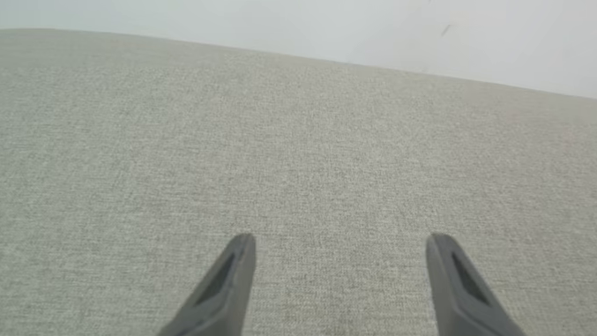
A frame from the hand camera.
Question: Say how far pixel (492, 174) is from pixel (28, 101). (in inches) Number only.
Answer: 10.8

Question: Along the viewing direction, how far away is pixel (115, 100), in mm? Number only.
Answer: 270

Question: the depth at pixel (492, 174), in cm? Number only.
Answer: 24.2

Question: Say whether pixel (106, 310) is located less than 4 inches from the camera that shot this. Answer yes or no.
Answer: No.

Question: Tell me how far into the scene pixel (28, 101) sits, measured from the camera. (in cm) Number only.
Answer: 26.4

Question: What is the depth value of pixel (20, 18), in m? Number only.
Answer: 0.531

